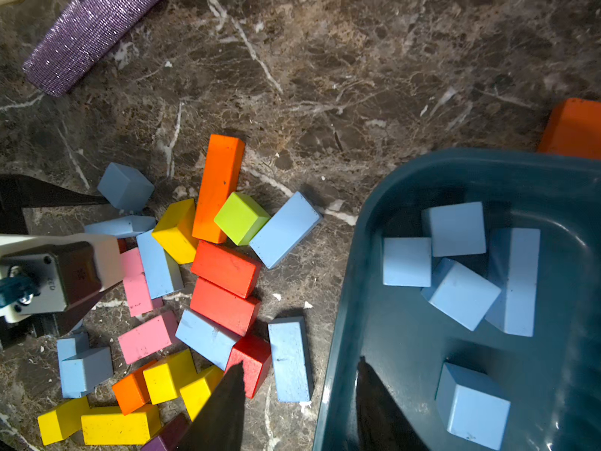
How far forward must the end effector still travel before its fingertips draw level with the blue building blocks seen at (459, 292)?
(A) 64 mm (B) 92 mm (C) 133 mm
(A)
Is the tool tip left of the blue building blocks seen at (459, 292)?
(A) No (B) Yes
(B)
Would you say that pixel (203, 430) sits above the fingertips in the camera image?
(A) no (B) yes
(A)
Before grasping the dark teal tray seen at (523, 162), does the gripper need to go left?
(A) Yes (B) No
(B)
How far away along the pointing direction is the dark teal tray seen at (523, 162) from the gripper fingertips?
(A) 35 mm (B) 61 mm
(B)
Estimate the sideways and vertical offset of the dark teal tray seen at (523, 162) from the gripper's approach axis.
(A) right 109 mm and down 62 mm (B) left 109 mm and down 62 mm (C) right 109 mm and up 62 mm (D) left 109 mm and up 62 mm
(C)
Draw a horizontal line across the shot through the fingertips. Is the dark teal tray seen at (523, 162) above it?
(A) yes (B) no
(A)
